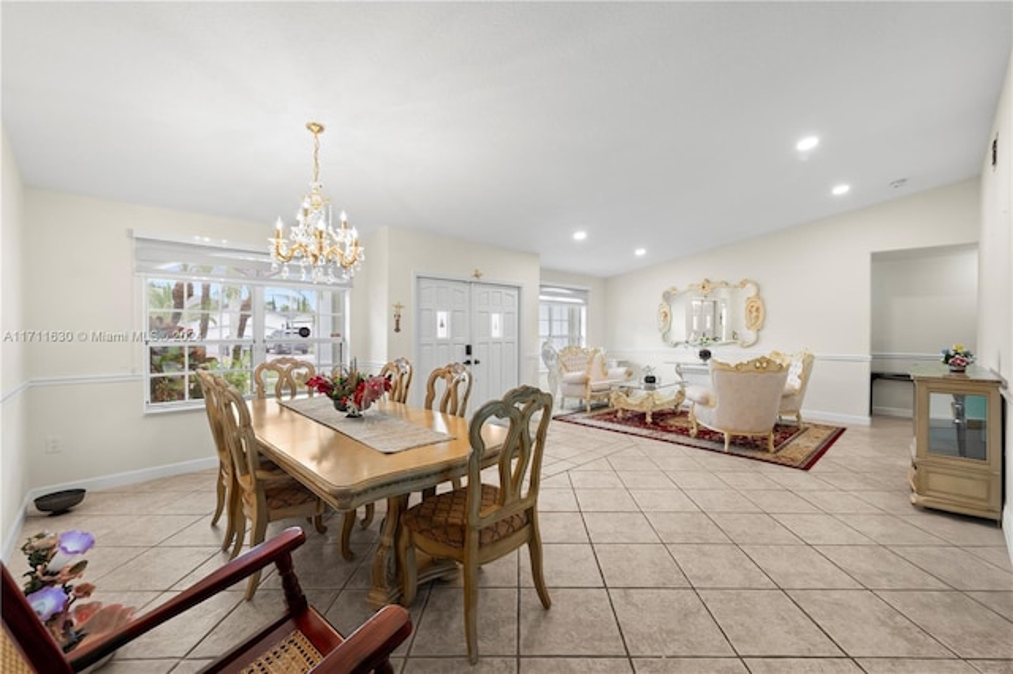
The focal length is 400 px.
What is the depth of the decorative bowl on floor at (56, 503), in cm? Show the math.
Endpoints: (34, 507), (85, 494)
Real span ~ 35.8 cm
Span in pixels = sqrt((85 - 34)**2 + (507 - 494)**2) = 53 px
Distance from the camera = focal length * real span / span in pixels = 400 * 35.8 / 53 = 270.2 cm
